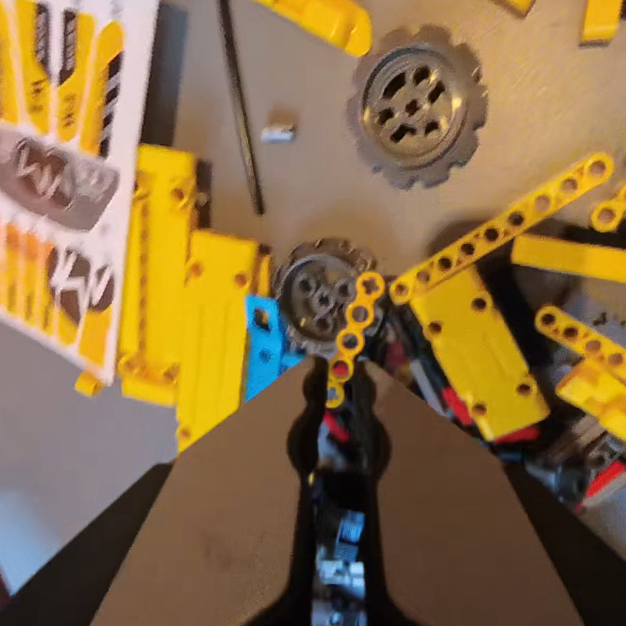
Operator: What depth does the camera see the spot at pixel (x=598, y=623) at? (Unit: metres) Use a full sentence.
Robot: The spot at pixel (x=598, y=623) is at a depth of 0.060 m.
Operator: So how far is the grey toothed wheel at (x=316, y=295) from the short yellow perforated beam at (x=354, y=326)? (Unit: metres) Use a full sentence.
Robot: The distance from the grey toothed wheel at (x=316, y=295) to the short yellow perforated beam at (x=354, y=326) is 0.018 m.
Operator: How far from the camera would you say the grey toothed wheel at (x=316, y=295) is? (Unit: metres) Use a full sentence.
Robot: In camera coordinates, the grey toothed wheel at (x=316, y=295) has a depth of 0.185 m.
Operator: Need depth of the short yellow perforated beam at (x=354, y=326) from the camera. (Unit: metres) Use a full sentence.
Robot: Seen from the camera, the short yellow perforated beam at (x=354, y=326) lies at a depth of 0.176 m.
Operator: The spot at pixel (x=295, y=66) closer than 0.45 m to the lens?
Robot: Yes.
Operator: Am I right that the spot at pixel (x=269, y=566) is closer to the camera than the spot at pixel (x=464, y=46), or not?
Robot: Yes.
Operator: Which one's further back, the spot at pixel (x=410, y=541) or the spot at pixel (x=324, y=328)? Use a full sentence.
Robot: Between the spot at pixel (x=410, y=541) and the spot at pixel (x=324, y=328), the object deeper in the scene is the spot at pixel (x=324, y=328).
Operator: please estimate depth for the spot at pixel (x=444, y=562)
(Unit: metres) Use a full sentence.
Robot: The distance from the camera to the spot at pixel (x=444, y=562) comes out to 0.070 m.
